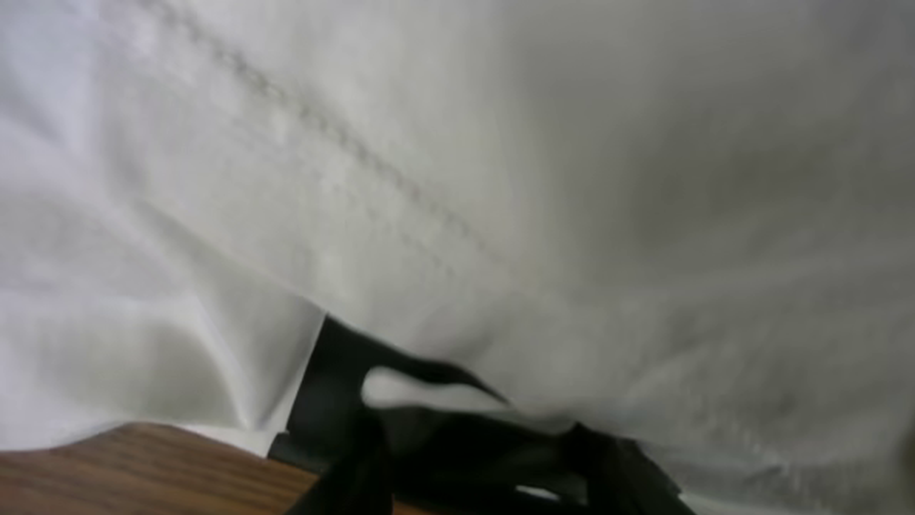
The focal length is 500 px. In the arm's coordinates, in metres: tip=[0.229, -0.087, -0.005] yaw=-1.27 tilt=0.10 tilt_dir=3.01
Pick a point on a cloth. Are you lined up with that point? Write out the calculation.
Cloth: at (627, 199)
Going straight down, the gripper lands at: (490, 428)
Gap right in the image ≈ 0.020 m
Gap up in the image ≈ 0.050 m
Image right, in the arm's axes = (cos(yaw), sin(yaw)) = (cos(-1.27), sin(-1.27)) = (0.296, -0.955)
Image up, in the arm's axes = (-sin(yaw), cos(yaw)) = (0.955, 0.296)
Move = gap right × image right + gap up × image up = 0.020 × (0.296, -0.955) + 0.050 × (0.955, 0.296) = (0.054, -0.004) m
Goal = tip + move = (0.229, -0.087) + (0.054, -0.004) = (0.283, -0.091) m
Length of the move = √(0.054² + (-0.004)²) = 0.054 m
Lined up (within 0.02 m)? 0.054 ≥ 0.02, so no
